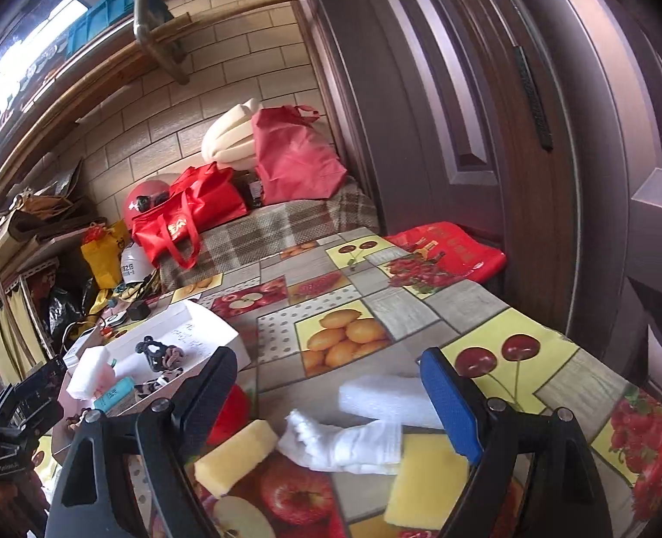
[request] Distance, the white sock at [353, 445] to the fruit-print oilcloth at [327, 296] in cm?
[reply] Around 28.8cm.
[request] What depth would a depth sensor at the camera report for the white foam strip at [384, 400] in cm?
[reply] Around 17.3cm.
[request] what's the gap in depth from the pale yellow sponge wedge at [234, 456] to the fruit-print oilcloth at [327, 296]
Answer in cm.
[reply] Around 28.9cm.
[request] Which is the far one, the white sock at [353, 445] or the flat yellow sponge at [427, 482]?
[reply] The white sock.
